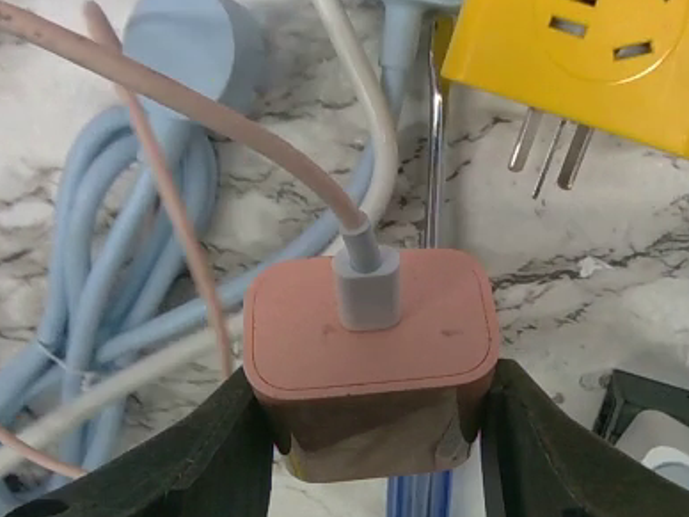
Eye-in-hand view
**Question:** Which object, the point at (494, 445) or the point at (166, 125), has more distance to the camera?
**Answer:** The point at (166, 125).

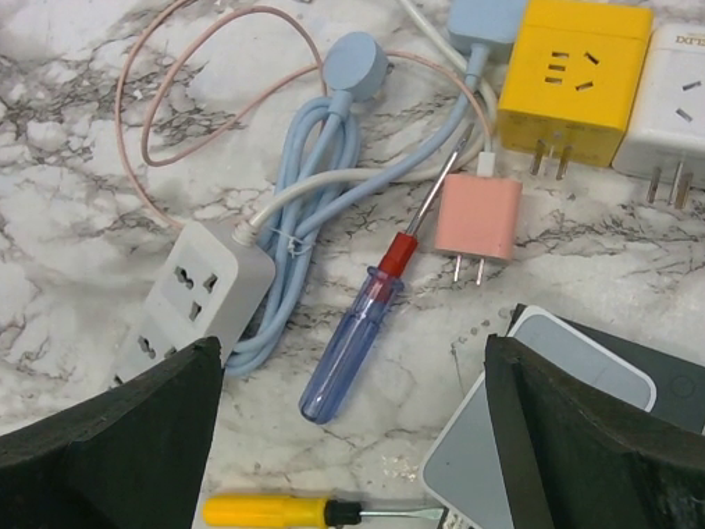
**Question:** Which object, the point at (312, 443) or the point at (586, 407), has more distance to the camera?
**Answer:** The point at (312, 443).

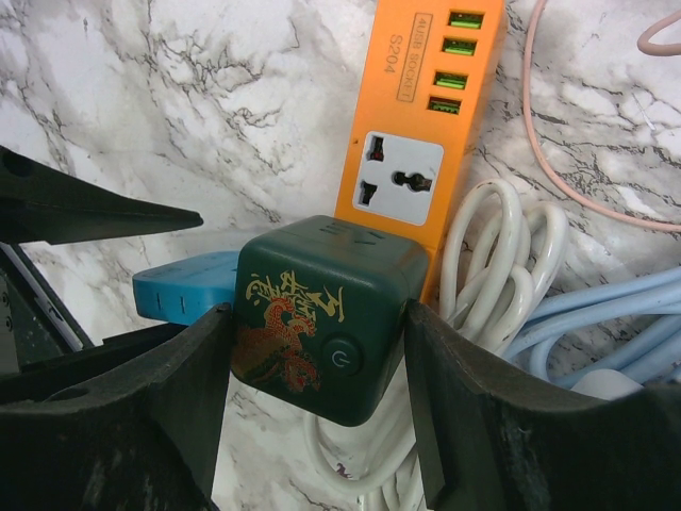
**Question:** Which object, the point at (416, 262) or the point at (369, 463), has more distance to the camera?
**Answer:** The point at (369, 463).

